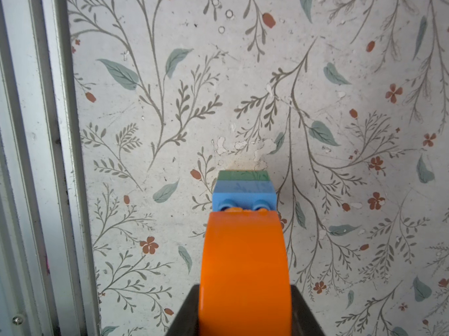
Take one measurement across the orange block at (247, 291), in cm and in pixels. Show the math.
Real span ≈ 3.2 cm
Opposite edges: (199, 291), (290, 291)
Span in the image = 290 - 199 = 91 px
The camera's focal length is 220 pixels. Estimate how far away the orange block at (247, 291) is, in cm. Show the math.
Depth = focal length · real span / span in the image = 220 · 3.2 / 91 = 7.7 cm
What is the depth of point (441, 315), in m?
0.256
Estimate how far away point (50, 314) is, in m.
0.243
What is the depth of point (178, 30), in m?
0.173
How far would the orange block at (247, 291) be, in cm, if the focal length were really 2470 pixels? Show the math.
Depth = focal length · real span / span in the image = 2470 · 3.2 / 91 = 86.9 cm
